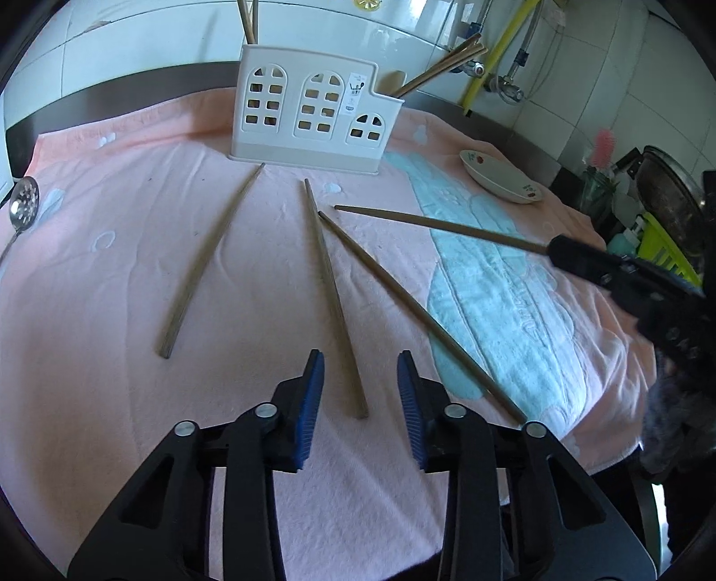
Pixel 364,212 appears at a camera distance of 26.2 centimetres.
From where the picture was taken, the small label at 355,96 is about 24.6 centimetres away.
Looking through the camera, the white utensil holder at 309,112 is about 25.1 centimetres away.
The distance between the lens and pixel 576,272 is 11.6 centimetres.
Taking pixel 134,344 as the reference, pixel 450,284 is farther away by 11.3 centimetres.
